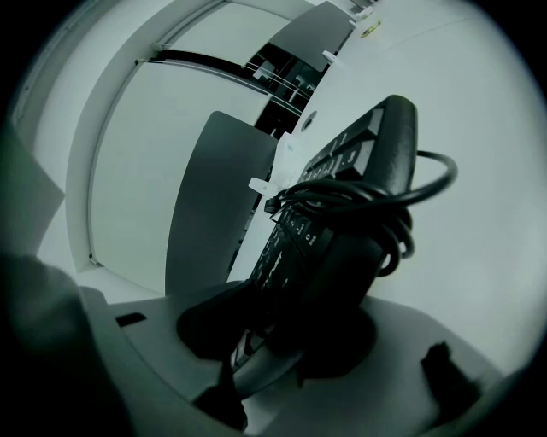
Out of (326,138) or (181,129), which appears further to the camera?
(181,129)

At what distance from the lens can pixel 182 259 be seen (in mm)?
392

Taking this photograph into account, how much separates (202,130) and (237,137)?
0.103m

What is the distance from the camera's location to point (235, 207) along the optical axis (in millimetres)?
396

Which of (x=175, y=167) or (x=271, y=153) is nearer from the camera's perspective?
(x=271, y=153)

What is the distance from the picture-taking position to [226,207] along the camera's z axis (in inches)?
15.29

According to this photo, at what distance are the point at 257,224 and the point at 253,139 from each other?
253 millimetres

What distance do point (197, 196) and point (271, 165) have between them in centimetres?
24.8

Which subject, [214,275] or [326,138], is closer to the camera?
[326,138]

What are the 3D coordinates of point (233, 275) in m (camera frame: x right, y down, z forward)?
(-0.145, 0.200, 0.413)

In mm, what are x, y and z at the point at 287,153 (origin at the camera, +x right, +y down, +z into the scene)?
(26, -141, 264)

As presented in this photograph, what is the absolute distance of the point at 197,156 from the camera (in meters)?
0.316

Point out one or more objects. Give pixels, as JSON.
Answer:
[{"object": "keyboard", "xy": [340, 258]}]

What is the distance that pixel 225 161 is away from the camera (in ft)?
1.130

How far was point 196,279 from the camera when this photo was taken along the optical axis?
17.00 inches

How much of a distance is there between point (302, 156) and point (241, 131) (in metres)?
0.220

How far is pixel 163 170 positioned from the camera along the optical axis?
1.457 feet

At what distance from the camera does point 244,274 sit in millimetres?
322
